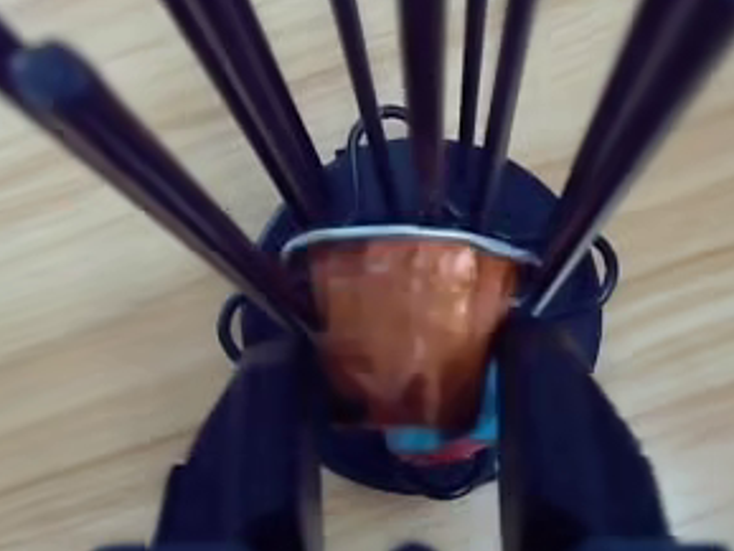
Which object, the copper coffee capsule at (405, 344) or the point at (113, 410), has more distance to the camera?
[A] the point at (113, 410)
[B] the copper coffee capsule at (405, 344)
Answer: A
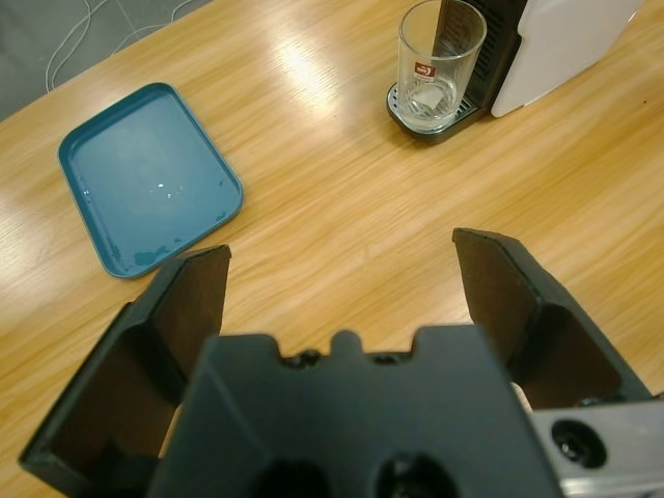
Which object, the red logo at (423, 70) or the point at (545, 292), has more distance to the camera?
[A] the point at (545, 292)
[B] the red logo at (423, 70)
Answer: B
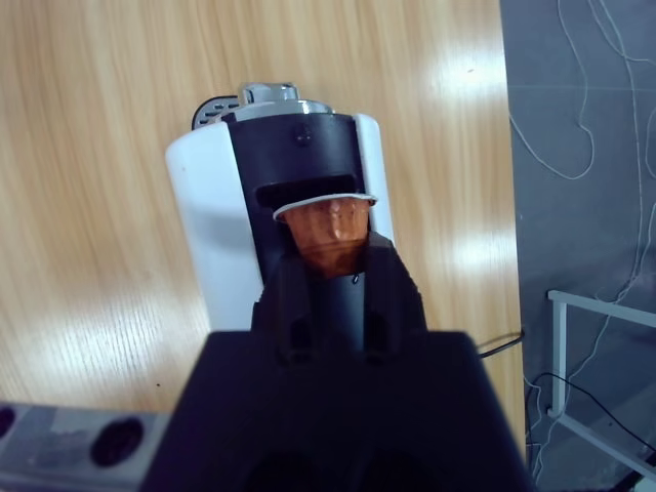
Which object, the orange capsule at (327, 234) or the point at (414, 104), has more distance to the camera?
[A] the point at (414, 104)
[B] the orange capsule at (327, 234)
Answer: A
